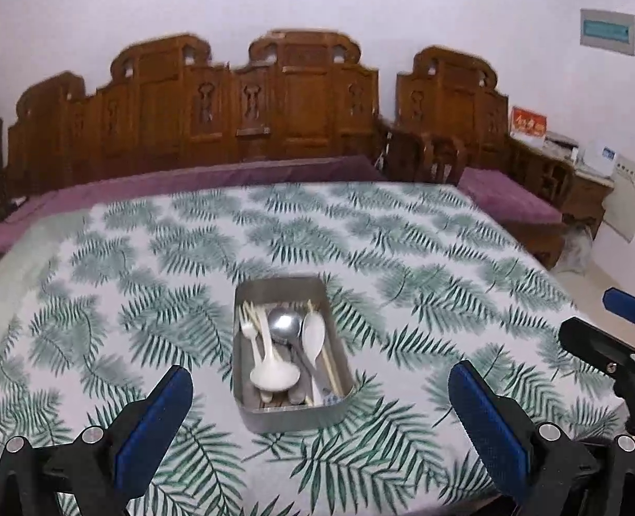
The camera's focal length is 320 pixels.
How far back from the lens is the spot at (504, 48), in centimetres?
Somewhere near 132.2 centimetres.
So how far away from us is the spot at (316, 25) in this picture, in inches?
Roughly 48.8 inches.
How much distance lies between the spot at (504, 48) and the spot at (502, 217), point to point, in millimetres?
They're about 1156 millimetres apart.
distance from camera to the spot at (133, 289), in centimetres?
Roughly 49.0 centimetres from the viewpoint.
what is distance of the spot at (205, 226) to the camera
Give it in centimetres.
68.1 centimetres, roughly.
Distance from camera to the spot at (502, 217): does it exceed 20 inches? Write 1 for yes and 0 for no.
1
